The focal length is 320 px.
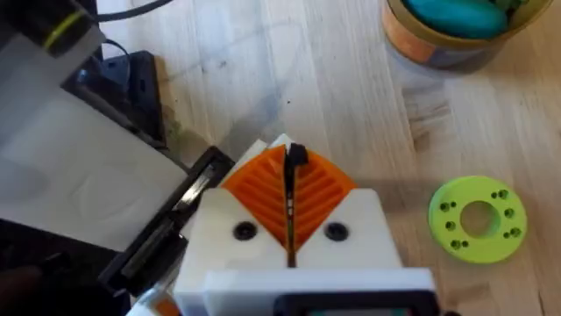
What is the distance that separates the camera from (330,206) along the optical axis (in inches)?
5.87

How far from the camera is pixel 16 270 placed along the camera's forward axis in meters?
1.15

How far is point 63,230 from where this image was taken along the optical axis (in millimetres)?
168

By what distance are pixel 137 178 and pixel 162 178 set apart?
1.4 cm

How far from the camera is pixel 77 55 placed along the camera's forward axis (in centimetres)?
14.3

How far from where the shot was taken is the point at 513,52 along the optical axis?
35.9 centimetres

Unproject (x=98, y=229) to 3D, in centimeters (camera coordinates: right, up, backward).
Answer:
(-10.3, -4.2, -17.8)

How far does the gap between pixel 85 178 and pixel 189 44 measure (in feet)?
0.97

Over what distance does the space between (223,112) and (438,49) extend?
244mm

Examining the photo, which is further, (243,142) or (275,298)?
(243,142)

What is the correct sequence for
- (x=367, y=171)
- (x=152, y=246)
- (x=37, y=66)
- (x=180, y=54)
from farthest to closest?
(x=180, y=54)
(x=367, y=171)
(x=152, y=246)
(x=37, y=66)

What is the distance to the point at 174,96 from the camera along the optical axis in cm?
40.9

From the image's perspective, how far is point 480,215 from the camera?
33.7 centimetres

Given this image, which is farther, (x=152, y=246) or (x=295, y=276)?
(x=152, y=246)

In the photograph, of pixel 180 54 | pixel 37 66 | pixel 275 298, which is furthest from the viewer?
pixel 180 54

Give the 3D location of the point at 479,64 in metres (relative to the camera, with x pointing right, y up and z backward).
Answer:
(0.220, 0.100, -0.362)

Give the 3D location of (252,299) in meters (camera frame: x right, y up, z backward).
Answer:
(-0.010, -0.045, -0.099)

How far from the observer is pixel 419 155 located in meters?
0.36

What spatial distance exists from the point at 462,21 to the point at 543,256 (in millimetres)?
255

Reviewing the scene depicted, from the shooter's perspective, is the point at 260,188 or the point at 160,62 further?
the point at 160,62

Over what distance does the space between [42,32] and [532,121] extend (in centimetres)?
42.7

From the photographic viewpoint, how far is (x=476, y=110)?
357 millimetres

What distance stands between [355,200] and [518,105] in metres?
0.31
